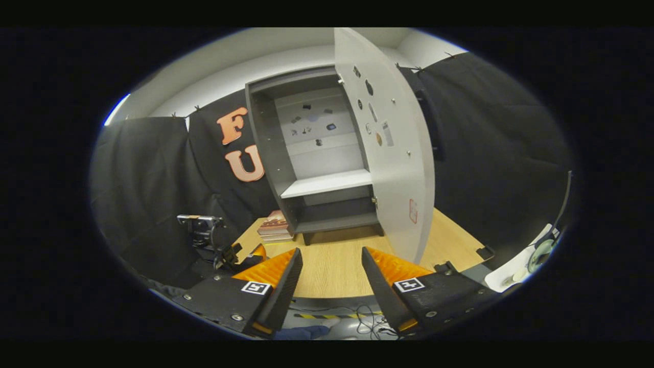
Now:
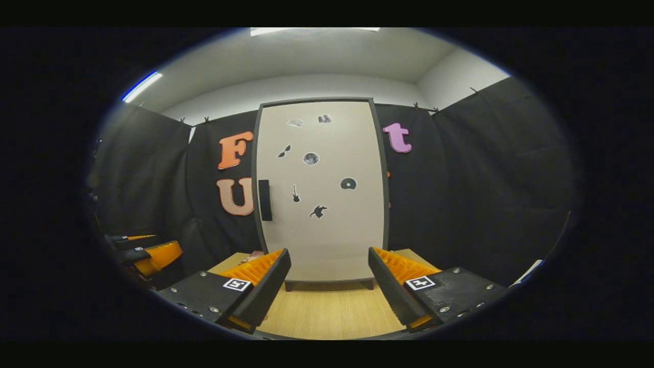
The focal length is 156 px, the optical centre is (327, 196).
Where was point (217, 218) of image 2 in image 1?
[233, 189]
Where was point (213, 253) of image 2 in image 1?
[236, 224]
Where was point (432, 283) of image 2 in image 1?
on the gripper
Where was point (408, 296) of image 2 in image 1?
on the gripper
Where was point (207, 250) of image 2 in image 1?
[229, 225]
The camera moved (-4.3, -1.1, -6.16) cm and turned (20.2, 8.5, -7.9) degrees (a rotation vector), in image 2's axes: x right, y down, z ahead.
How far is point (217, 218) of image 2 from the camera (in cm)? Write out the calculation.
Same point in image 1: (233, 189)
Lens distortion: too large to triangulate
Depth by eye ≈ 101.7 cm
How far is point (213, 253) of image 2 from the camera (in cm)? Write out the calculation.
Same point in image 1: (236, 224)
Lens distortion: too large to triangulate
Depth by eye ≈ 102.1 cm
